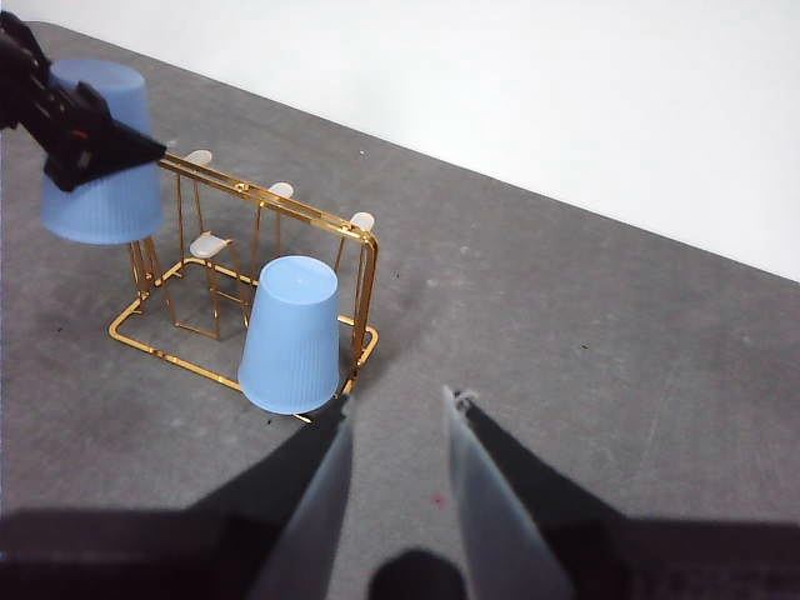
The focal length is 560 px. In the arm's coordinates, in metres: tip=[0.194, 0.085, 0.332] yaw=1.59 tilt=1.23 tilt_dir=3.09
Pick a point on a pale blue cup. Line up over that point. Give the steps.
Pale blue cup: at (290, 359)
Where the gripper would land: below the image
Offset right in the image ~ -0.045 m
Offset up in the image ~ 0.196 m
Image right, in the arm's axes = (cos(yaw), sin(yaw)) = (cos(1.59), sin(1.59)) = (-0.019, 1.000)
Image up, in the arm's axes = (-sin(yaw), cos(yaw)) = (-1.000, -0.019)
Move = offset right * image right + offset up * image up = -0.045 * (-0.019, 1.000) + 0.196 * (-1.000, -0.019) = (-0.195, -0.049) m
Target = tip + move = (0.194, 0.085) + (-0.195, -0.049) = (-0.001, 0.036) m
Distance to move = sqrt((-0.195)**2 + (-0.049)**2) = 0.201 m
Already lined up (within 0.02 m)? 0.201 >= 0.02, so no
